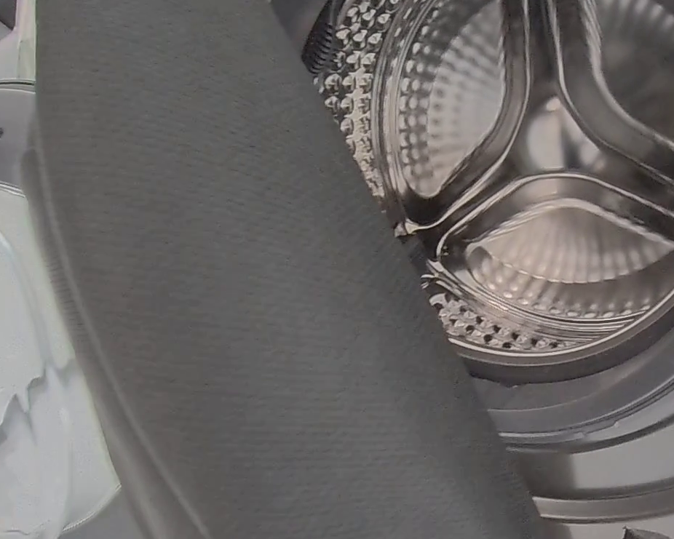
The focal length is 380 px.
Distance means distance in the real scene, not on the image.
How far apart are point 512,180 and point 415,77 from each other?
0.676 ft

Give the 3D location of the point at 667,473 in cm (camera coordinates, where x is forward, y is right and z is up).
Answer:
(13.0, 17.3, -10.5)

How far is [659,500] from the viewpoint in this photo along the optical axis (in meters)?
0.136

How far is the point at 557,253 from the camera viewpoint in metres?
0.412

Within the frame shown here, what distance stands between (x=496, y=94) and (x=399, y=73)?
0.465 ft

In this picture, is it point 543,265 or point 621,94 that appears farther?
point 543,265

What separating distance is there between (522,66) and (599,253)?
0.788 ft

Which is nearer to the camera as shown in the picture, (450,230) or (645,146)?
(645,146)

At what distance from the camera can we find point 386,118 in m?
0.534

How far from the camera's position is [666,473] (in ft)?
0.430

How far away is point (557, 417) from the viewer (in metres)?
0.175

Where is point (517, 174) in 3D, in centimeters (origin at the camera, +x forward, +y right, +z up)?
(42.3, 21.1, 12.2)

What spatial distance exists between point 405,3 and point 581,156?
286mm

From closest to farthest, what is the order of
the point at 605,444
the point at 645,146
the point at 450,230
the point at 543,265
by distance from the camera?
the point at 605,444 → the point at 645,146 → the point at 543,265 → the point at 450,230

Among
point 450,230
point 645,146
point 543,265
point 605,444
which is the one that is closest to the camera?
point 605,444

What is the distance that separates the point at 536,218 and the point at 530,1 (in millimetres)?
265

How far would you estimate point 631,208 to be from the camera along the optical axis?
33.3 cm

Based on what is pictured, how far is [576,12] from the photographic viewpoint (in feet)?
1.080

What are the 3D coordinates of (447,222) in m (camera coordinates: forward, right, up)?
(0.525, 0.153, 0.069)

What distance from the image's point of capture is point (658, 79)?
0.941 ft

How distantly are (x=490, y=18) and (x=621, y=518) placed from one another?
1.782ft

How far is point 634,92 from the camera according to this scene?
0.305 meters

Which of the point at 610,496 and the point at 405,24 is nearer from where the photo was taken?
the point at 610,496
